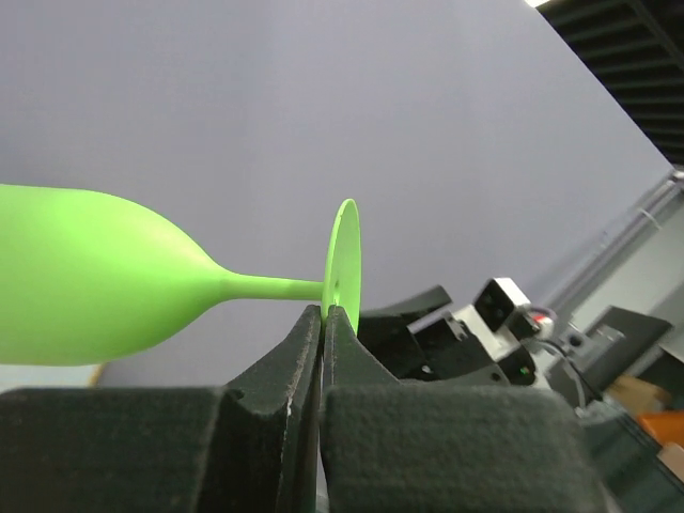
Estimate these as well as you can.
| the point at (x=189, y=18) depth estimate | 59 cm. |
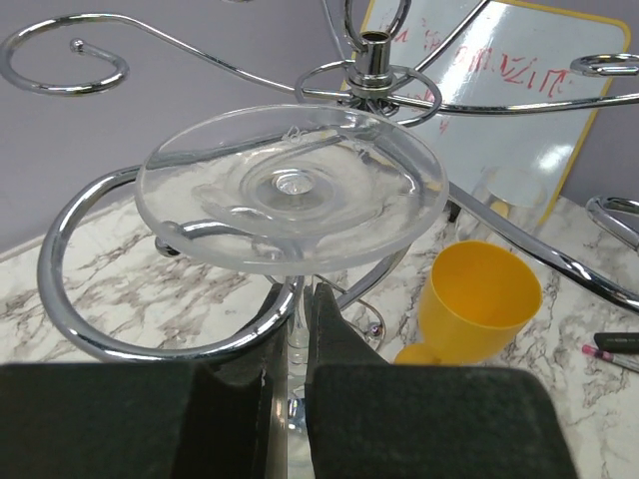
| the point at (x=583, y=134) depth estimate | 51 cm. |
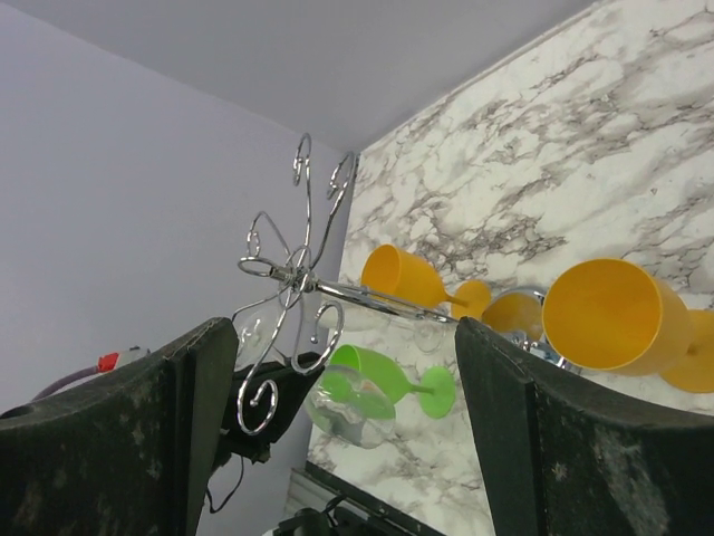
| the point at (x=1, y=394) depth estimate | 67 cm. |
